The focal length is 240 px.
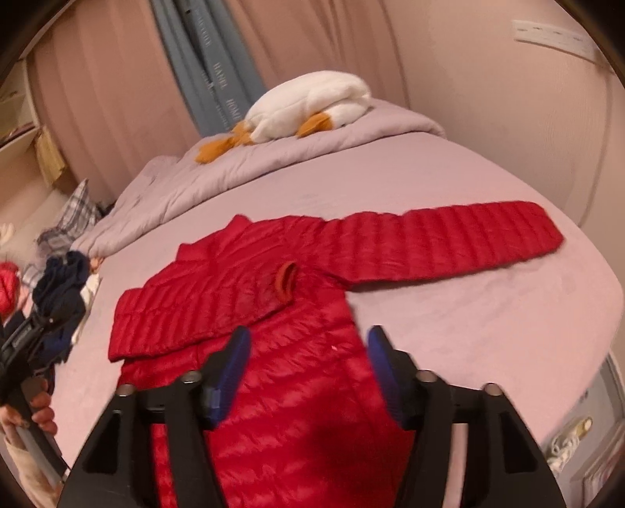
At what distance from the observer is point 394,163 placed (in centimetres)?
54.7

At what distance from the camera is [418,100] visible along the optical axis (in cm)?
109.3

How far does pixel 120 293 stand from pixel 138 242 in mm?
275

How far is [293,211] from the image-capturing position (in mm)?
510

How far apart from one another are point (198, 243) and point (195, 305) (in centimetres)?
20.5

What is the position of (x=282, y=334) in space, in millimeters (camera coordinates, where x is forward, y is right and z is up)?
(255, -33, -72)

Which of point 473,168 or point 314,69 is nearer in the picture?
point 473,168

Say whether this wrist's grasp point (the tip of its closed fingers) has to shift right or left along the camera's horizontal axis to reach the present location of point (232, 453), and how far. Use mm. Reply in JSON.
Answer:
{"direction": "left", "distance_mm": 80}

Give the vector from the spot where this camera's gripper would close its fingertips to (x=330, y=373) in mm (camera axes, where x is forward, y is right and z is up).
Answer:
(98, 17, -69)

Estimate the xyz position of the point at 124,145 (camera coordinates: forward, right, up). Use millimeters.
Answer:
(1033, -1191, 776)

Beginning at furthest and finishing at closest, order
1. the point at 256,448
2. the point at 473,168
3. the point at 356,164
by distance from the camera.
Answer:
the point at 356,164 > the point at 473,168 > the point at 256,448

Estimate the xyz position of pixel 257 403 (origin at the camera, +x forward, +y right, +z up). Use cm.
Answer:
(21.6, -5.7, -13.9)

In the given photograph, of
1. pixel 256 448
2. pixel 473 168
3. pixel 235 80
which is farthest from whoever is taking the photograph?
pixel 235 80

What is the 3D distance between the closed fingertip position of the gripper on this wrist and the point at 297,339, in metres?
0.127

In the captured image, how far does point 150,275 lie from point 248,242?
0.318 m

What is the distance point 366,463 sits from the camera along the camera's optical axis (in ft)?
0.513

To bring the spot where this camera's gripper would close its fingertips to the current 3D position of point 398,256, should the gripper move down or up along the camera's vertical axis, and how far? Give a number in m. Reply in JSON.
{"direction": "up", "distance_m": 0.052}

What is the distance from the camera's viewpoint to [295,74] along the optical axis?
1.035 meters

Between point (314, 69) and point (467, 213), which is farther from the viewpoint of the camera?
point (314, 69)

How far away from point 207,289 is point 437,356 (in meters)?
0.321

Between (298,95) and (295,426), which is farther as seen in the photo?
(298,95)

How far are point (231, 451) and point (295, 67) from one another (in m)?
1.547

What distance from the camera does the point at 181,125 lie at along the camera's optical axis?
3.567 feet

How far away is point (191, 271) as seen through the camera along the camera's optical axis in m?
0.431

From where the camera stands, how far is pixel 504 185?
375mm

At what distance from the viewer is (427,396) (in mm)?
64

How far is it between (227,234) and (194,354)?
260mm
